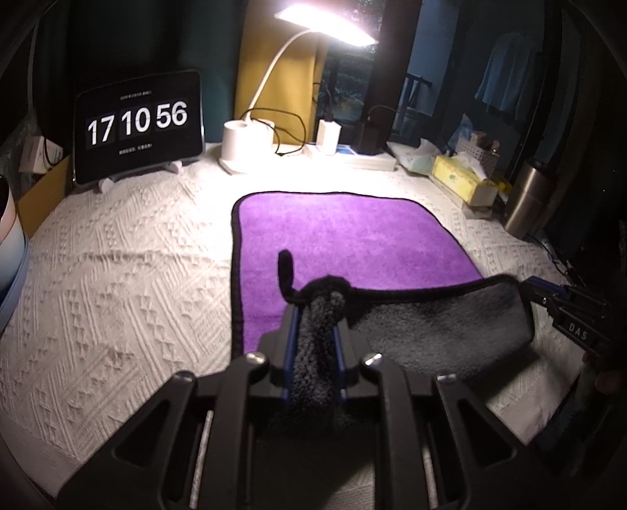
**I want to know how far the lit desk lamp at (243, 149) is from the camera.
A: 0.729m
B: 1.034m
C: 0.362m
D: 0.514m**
C

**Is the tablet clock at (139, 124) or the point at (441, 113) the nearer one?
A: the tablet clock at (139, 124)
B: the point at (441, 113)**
A

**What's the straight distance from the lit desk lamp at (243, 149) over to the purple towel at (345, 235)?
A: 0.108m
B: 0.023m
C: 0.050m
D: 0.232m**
D

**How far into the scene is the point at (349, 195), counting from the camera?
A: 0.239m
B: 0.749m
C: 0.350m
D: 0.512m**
C

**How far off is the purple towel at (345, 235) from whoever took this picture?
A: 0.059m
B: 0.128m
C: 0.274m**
C

